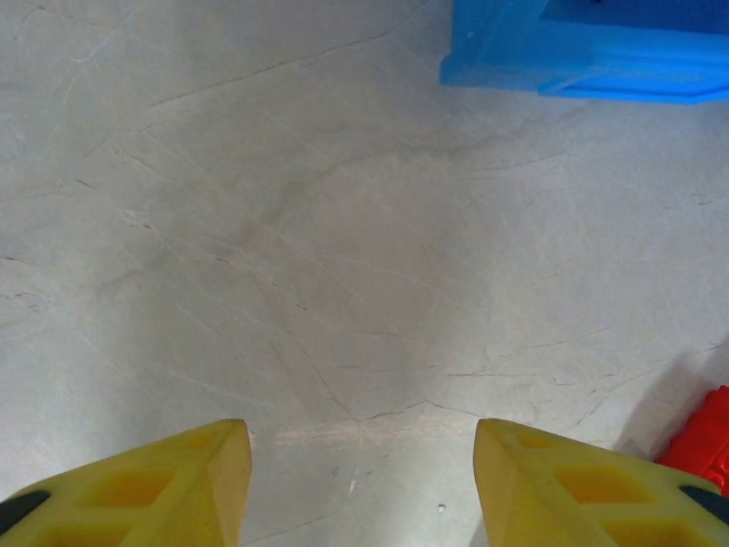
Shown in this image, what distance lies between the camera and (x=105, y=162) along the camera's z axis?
0.566 ft

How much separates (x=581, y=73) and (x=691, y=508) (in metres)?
0.135

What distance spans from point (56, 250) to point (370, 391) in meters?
0.145

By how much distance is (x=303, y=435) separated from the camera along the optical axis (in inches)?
8.16

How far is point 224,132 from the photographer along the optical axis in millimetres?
178

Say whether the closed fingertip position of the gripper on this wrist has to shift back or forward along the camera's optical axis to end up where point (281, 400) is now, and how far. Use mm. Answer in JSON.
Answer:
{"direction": "forward", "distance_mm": 110}

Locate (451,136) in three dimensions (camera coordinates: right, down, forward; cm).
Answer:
(4.1, -6.1, 19.5)

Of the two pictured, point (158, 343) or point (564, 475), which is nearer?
point (564, 475)

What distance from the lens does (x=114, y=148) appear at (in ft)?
0.565

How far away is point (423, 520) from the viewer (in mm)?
227

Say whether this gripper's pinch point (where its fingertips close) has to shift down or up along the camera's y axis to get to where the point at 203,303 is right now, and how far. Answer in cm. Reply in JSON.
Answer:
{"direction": "up", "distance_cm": 2.3}

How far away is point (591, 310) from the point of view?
0.223m

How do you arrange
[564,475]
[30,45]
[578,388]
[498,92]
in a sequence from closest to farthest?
1. [564,475]
2. [30,45]
3. [498,92]
4. [578,388]

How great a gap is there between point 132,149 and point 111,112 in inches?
0.61

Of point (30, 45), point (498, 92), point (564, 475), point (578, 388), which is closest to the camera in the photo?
point (564, 475)

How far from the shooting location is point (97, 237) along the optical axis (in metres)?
0.177

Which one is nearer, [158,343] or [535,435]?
[535,435]

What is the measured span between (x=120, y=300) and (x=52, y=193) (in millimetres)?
48

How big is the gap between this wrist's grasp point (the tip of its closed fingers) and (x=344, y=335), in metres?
0.110

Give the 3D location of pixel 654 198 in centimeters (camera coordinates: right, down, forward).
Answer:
(14.6, -3.8, 21.9)

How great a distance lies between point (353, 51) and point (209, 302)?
120 millimetres

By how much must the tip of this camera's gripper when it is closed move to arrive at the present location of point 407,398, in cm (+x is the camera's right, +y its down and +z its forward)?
(2.3, 2.4, 12.1)

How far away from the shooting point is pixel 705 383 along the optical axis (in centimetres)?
24.5

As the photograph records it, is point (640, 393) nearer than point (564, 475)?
No

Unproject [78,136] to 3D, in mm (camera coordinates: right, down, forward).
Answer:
(-107, -53, 169)

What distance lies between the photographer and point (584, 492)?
71 millimetres

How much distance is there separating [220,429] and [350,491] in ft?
0.508
